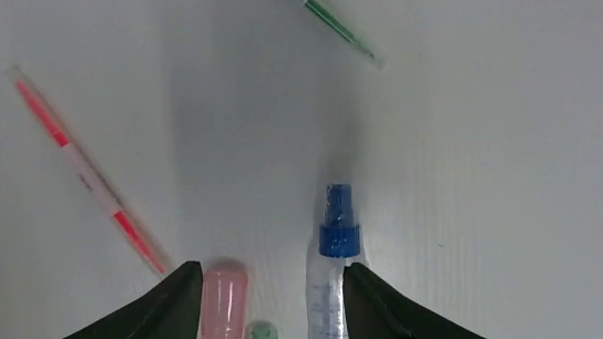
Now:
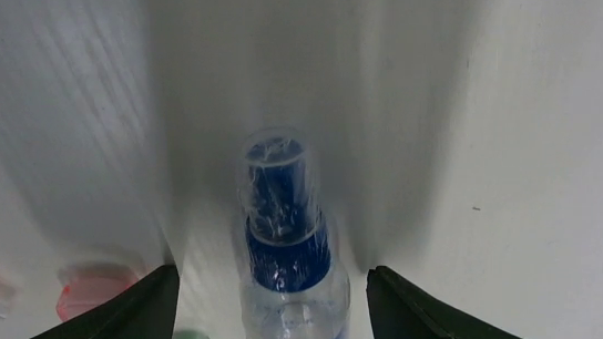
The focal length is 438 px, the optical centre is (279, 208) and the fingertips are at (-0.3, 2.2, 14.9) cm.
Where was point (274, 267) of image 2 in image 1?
[331, 240]
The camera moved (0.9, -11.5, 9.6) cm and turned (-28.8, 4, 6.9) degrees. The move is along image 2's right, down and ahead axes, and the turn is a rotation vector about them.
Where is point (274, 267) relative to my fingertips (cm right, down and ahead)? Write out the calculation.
Match in image 1: (331, 240)
Lens distortion: small
Without the rotation = (331, 240) rotated by (28.8, -4, -6.9) degrees = (293, 3)
Shift in y = 3 - 267 = -264 px
Pixels from centre = 3 - 208 = -205 px
Depth = (focal length * move down - pixels from centre * move ahead) / shift = (438 * (-11.5) - (-205) * 9.6) / (-264) = (-5037 - (-1968)) / (-264) = -3069 / (-264) = 11.6 cm
Right of the camera = (x - centre x) * depth / focal length = (274 - 279) * 11.6 / 438 = -0.1 cm
Down from the camera = (y - centre y) * depth / focal length = (267 - 208) * 11.6 / 438 = 1.6 cm
Offset = (right, down, depth) - fingertips = (-0.1, 1.6, 11.6) - (-0.3, 2.2, 14.9) = (0.2, -0.6, -3.3) cm
Would the fingertips close on that exact spot? no
